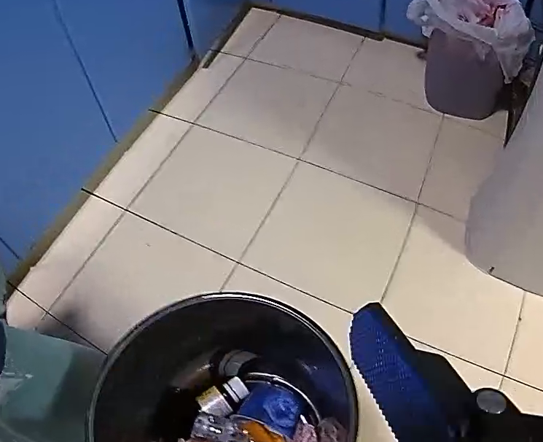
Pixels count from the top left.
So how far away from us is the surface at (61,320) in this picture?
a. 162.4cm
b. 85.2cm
b
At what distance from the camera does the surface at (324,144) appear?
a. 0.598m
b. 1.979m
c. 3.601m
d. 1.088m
d
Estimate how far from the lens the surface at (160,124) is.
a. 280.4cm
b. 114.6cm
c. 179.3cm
b
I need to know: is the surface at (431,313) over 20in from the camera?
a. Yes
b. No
a
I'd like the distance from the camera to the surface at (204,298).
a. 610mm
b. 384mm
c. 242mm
b
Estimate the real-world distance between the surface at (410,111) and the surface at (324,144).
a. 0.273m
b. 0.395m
a
